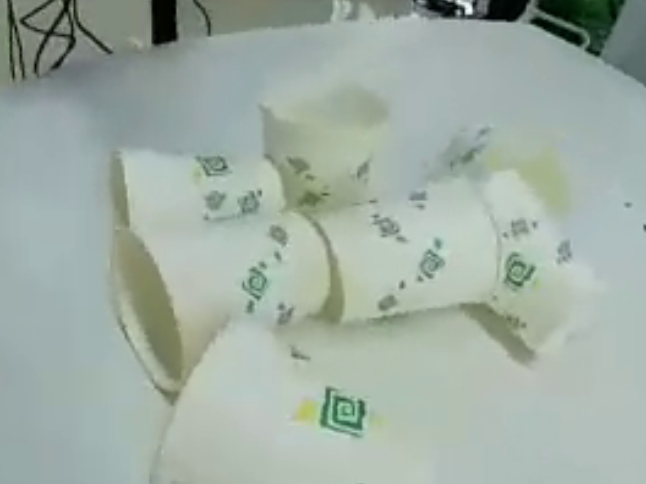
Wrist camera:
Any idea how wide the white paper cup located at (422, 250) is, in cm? 5.4 cm
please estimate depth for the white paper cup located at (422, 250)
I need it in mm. 237 mm
